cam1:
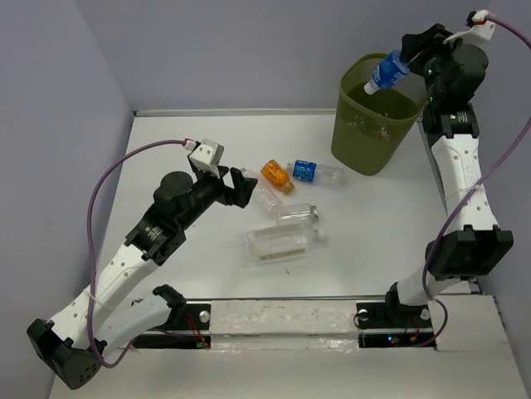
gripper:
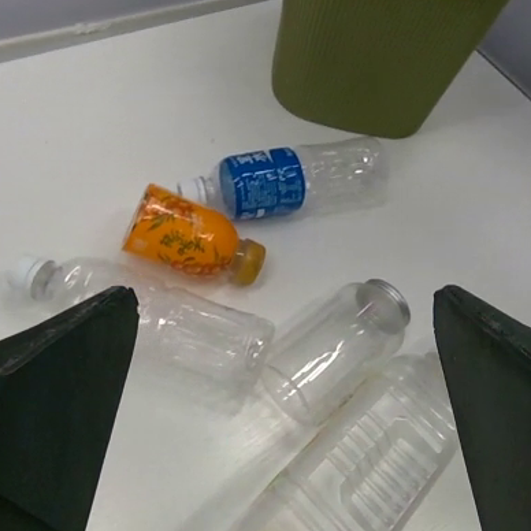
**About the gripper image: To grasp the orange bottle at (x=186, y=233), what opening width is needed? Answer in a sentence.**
Side to side, the width of the orange bottle at (x=186, y=233) is about 2.3 inches.

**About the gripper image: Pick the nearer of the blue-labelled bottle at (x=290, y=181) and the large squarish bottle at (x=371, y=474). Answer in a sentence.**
The blue-labelled bottle at (x=290, y=181) and the large squarish bottle at (x=371, y=474) differ in depth, and the closer of them is the large squarish bottle.

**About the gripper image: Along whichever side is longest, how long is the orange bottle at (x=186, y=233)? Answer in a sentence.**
The maximum extent of the orange bottle at (x=186, y=233) is roughly 4.6 inches.

